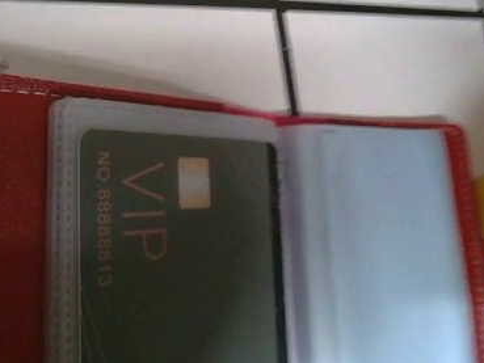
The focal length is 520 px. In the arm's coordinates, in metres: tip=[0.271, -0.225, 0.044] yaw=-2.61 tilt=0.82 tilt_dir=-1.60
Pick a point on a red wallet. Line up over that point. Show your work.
Red wallet: at (7, 270)
Spot straight below the gripper: (193, 306)
Gap right in the picture ≈ -0.036 m
Gap up in the picture ≈ 0.008 m
Picture right, in the arm's axes = (cos(yaw), sin(yaw)) = (cos(-2.61), sin(-2.61)) = (-0.862, -0.507)
Picture up, in the arm's axes = (-sin(yaw), cos(yaw)) = (0.507, -0.862)
Move = gap right * picture right + gap up * picture up = -0.036 * (-0.862, -0.507) + 0.008 * (0.507, -0.862) = (0.035, 0.011) m
Target = tip + move = (0.271, -0.225) + (0.035, 0.011) = (0.306, -0.214) m
Distance to move = sqrt(0.035^2 + 0.011^2) = 0.037 m
Lined up before the move (within 0.02 m)? 0.037 >= 0.02, so no
